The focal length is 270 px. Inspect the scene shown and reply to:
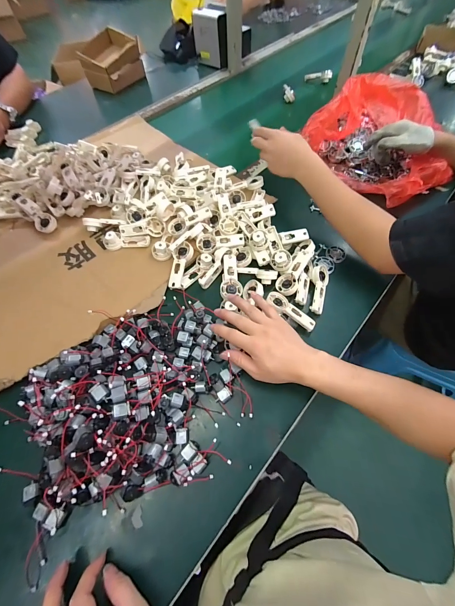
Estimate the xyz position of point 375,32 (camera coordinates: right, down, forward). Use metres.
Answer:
(1.051, -1.920, 1.779)

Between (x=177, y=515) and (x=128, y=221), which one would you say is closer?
(x=177, y=515)

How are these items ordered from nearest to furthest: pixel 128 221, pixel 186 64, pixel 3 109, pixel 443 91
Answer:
pixel 128 221
pixel 3 109
pixel 443 91
pixel 186 64

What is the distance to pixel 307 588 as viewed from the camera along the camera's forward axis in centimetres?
28.8

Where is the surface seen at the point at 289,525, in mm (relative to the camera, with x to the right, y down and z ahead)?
(99, 353, 438)

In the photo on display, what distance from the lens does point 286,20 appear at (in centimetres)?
122.7

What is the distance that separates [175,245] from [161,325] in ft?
0.53

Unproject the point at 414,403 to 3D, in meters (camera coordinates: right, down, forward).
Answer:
(0.228, 0.121, 0.325)

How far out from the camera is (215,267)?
508mm

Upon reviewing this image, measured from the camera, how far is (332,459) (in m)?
1.04

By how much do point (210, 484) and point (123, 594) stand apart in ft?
0.43

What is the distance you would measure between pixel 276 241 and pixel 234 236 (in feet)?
0.28

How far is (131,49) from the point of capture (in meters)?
0.89

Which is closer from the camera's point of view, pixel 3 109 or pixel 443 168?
pixel 443 168

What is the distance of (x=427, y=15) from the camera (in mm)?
1609

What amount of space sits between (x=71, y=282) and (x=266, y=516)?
21.27 inches

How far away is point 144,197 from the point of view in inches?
23.50

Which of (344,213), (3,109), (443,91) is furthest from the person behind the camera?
(443,91)

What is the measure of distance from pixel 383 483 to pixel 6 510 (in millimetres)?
1060

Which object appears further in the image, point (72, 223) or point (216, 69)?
point (216, 69)

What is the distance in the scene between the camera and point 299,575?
31.7 centimetres

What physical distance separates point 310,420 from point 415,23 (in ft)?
8.48

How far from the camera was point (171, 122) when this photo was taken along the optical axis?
846mm
